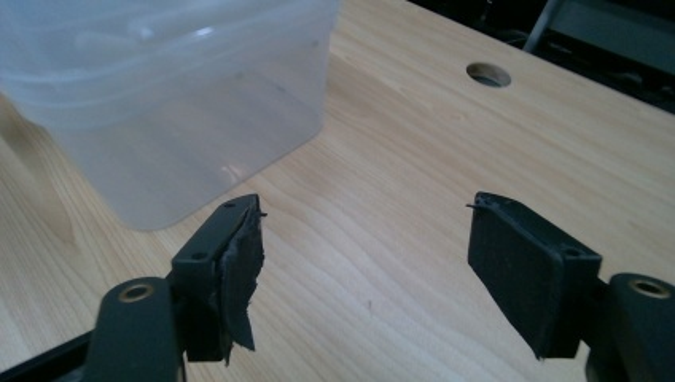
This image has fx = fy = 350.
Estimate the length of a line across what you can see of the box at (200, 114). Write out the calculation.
True size ≈ 17.6 cm
Endpoints: (24, 114), (320, 114)
Size in the image = 320 - 24 = 296 px
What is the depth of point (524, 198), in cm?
26.4
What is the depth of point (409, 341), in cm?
19.1
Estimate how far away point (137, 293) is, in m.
0.066
